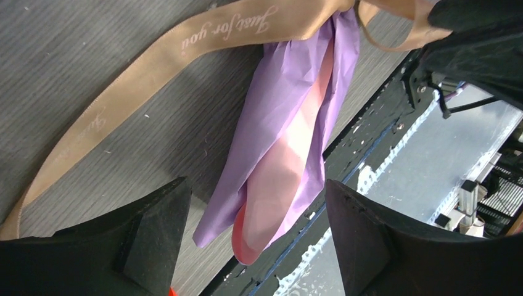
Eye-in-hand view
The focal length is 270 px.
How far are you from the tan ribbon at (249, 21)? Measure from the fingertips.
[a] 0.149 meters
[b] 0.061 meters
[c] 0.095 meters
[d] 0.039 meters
c
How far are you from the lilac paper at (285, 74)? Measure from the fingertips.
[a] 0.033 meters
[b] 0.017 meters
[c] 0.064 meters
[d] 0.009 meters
c
